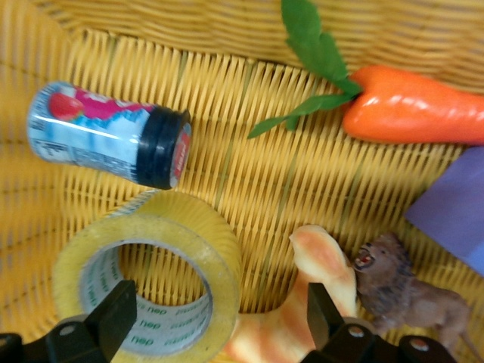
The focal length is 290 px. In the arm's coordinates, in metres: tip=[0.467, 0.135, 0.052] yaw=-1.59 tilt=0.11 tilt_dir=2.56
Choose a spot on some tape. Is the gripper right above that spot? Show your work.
Tape: at (151, 283)
Going straight down, the gripper lands at: (225, 286)
Offset right in the picture ≈ -0.064 m
Offset up in the picture ≈ -0.032 m
Picture right, in the arm's axes = (cos(yaw), sin(yaw)) = (cos(-1.59), sin(-1.59)) = (-0.019, -1.000)
Picture up, in the arm's axes = (-sin(yaw), cos(yaw)) = (1.000, -0.019)
Move = offset right * picture right + offset up * picture up = -0.064 * (-0.019, -1.000) + (-0.032) * (1.000, -0.019) = (-0.031, 0.065) m
Goal = tip + move = (0.467, 0.135) + (-0.031, 0.065) = (0.436, 0.200) m
Length of the move = sqrt((-0.031)^2 + 0.065^2) = 0.072 m
Lined up (within 0.02 m)? 0.072 >= 0.02, so no
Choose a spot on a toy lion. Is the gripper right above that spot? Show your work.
Toy lion: at (404, 291)
Going straight down, the gripper lands at: (225, 286)
Offset right in the picture ≈ 0.112 m
Offset up in the picture ≈ -0.014 m
Picture right, in the arm's axes = (cos(yaw), sin(yaw)) = (cos(-1.59), sin(-1.59)) = (-0.019, -1.000)
Picture up, in the arm's axes = (-sin(yaw), cos(yaw)) = (1.000, -0.019)
Move = offset right * picture right + offset up * picture up = 0.112 * (-0.019, -1.000) + (-0.014) * (1.000, -0.019) = (-0.016, -0.112) m
Goal = tip + move = (0.467, 0.135) + (-0.016, -0.112) = (0.451, 0.023) m
Length of the move = sqrt((-0.016)^2 + (-0.112)^2) = 0.113 m
Lined up (within 0.02 m)? 0.113 >= 0.02, so no
